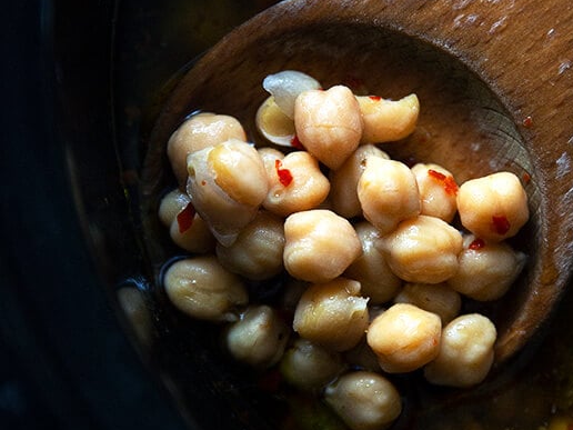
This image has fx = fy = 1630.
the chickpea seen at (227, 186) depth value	230mm.
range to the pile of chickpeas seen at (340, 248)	234mm.
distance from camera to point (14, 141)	217mm.
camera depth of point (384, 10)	242mm.
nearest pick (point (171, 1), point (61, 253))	Point (61, 253).
